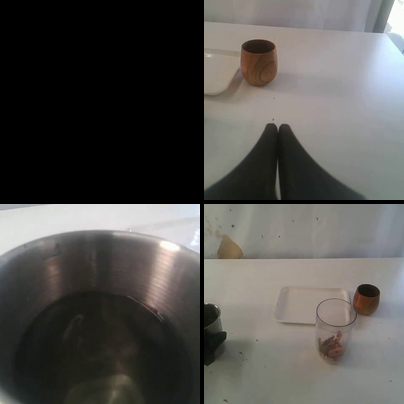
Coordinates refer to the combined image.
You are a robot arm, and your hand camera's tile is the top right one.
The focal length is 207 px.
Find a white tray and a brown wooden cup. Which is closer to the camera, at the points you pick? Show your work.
White tray: pixel (205, 75), depth ≈ 45.2 cm
Brown wooden cup: pixel (260, 61), depth ≈ 38.2 cm
Depths: 38.2 < 45.2
Closer to the camera: brown wooden cup
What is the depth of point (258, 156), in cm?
8.2
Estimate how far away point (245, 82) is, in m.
0.438
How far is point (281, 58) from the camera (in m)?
0.534
